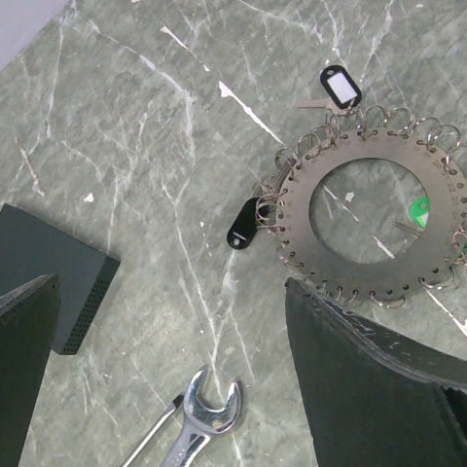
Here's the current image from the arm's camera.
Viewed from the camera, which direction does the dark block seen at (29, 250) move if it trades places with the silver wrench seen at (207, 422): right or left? right
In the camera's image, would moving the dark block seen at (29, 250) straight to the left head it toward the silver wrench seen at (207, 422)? no
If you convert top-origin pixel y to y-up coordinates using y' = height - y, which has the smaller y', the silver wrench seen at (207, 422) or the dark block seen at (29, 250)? the silver wrench
